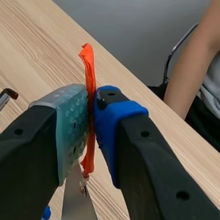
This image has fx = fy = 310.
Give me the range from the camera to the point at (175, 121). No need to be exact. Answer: 55 cm
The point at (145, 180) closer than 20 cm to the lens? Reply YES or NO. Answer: YES
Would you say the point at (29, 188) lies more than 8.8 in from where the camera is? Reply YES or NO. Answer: NO
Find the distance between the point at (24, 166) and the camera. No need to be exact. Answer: 8 cm
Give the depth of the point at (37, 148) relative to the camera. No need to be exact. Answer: 9 cm
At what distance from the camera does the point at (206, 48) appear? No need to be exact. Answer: 75 cm
